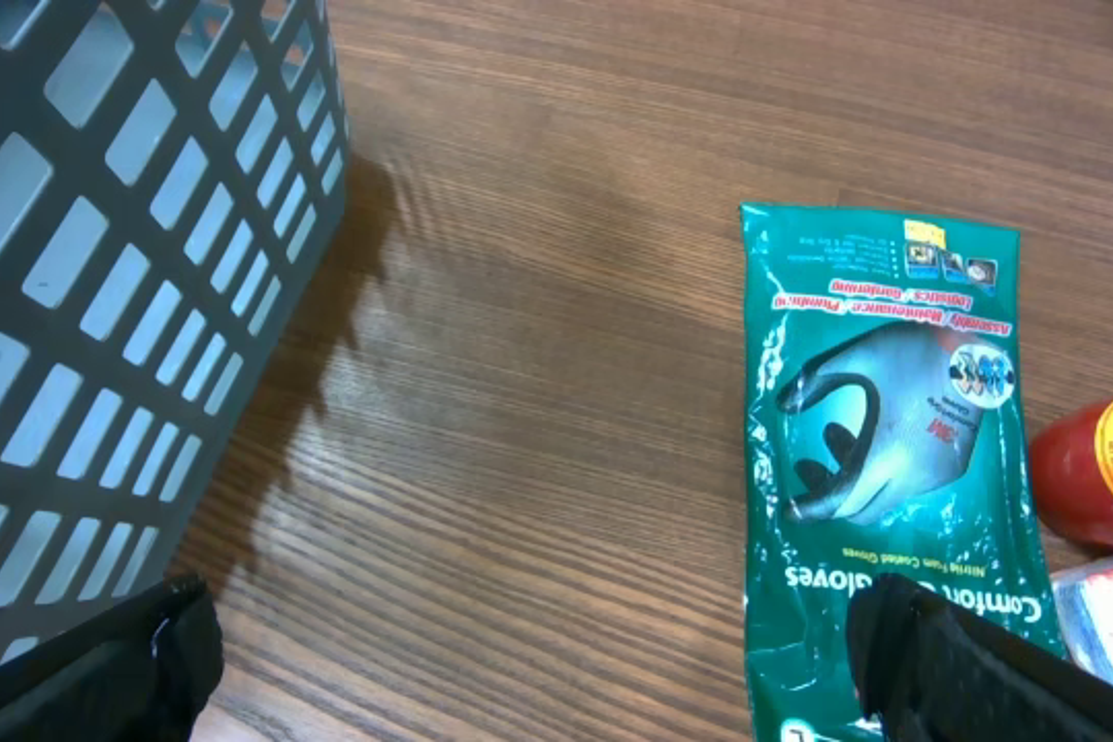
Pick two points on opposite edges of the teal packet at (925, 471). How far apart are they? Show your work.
True span ≈ 12.3 cm
Opposite edges: (749, 473), (1025, 470)
Span in the image = sqrt((1025 - 749)^2 + (473 - 470)^2) = 276 px
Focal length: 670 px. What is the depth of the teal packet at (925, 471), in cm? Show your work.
Depth = focal length * true span / span in the image = 670 * 12.3 / 276 = 29.9 cm
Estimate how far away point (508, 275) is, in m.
0.342
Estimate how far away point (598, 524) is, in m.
0.302
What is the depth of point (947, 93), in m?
0.385
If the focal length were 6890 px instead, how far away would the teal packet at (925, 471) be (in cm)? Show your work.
Depth = focal length * true span / span in the image = 6890 * 12.3 / 276 = 307.1 cm
